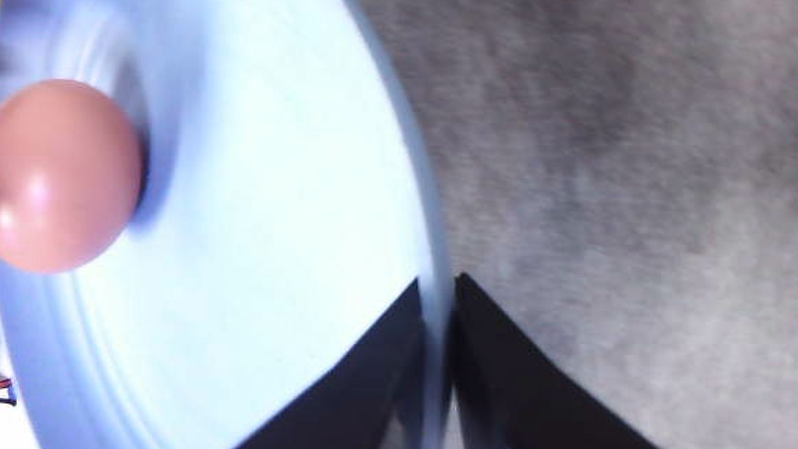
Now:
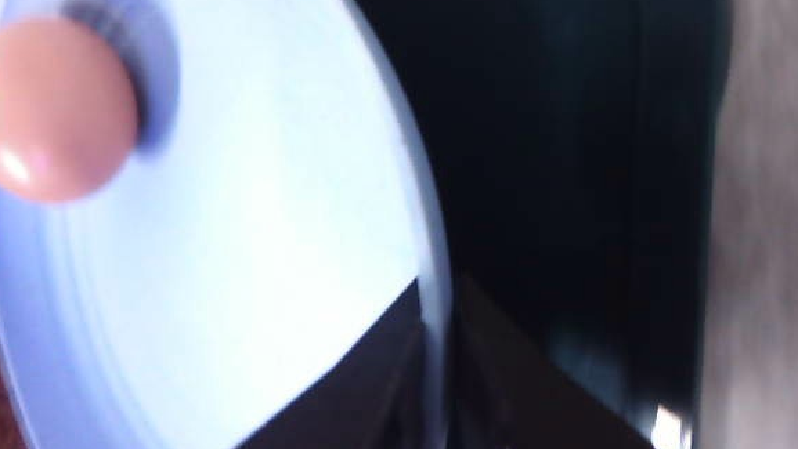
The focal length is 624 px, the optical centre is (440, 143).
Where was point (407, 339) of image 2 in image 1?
on the gripper
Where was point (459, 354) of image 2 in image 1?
on the gripper
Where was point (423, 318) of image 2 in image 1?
on the gripper
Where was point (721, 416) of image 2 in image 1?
out of view
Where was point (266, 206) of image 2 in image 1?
out of view
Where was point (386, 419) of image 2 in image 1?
on the gripper
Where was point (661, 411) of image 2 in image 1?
out of view
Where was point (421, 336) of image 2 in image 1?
on the gripper
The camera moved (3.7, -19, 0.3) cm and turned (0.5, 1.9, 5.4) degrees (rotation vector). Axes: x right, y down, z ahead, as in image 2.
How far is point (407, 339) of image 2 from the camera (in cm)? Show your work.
Match in image 1: it moves with the camera, so can't triangulate
Depth ≈ 9.3 cm
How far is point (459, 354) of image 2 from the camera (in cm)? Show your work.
Match in image 1: it moves with the camera, so can't triangulate
Depth ≈ 10.0 cm
